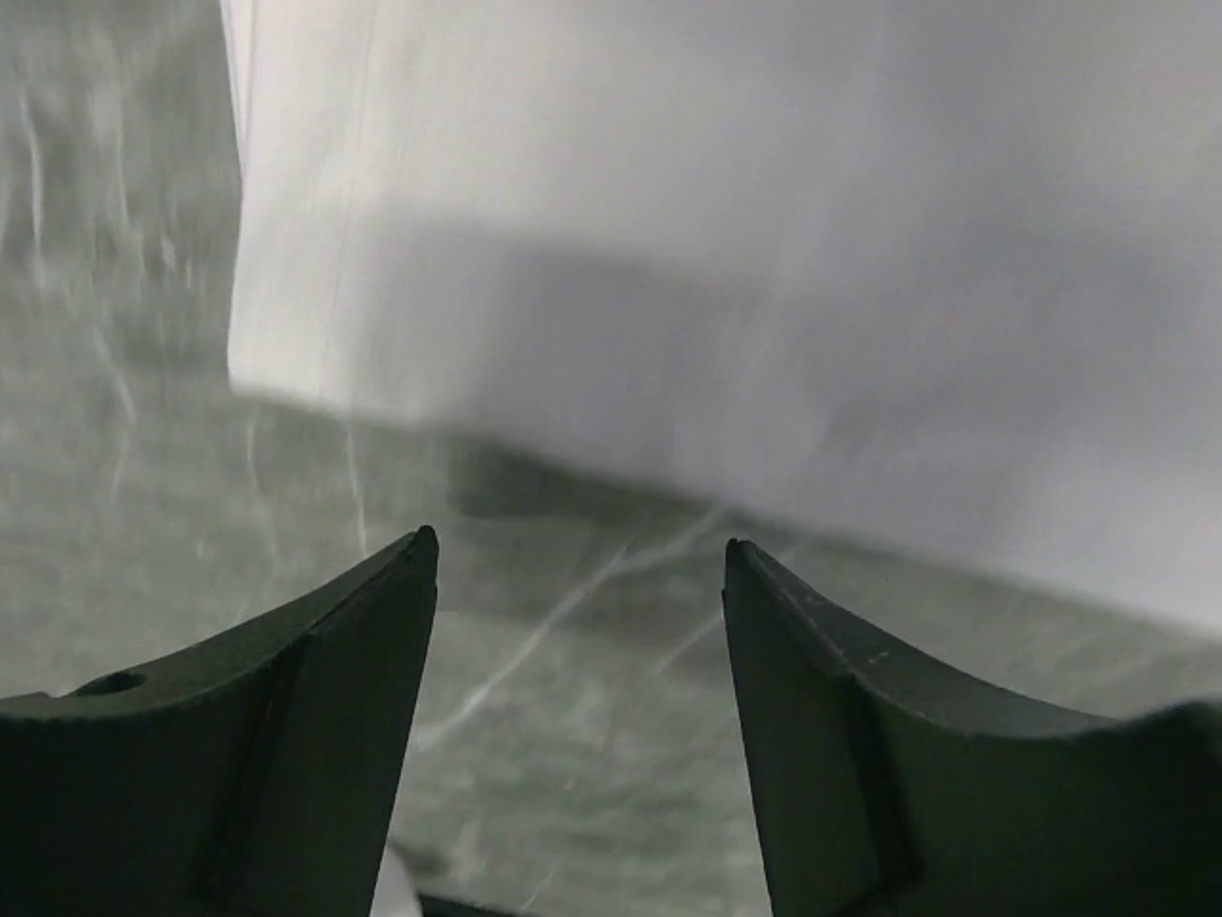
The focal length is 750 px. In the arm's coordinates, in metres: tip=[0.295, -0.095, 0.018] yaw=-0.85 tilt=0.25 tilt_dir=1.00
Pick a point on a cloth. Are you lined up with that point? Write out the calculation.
Cloth: at (863, 268)
Going straight down, the gripper lands at: (584, 515)
Error right in the picture ≈ 0.045 m
Error up in the picture ≈ 0.059 m
Picture right, in the arm's axes = (cos(yaw), sin(yaw)) = (cos(-0.85), sin(-0.85)) = (0.660, -0.751)
Picture up, in the arm's axes = (-sin(yaw), cos(yaw)) = (0.751, 0.660)
Move = error right * picture right + error up * picture up = 0.045 * (0.660, -0.751) + 0.059 * (0.751, 0.660) = (0.074, 0.005) m
Target = tip + move = (0.295, -0.095) + (0.074, 0.005) = (0.369, -0.090) m
Length of the move = sqrt(0.074^2 + 0.005^2) = 0.074 m
Lined up (within 0.02 m)? 0.074 >= 0.02, so no
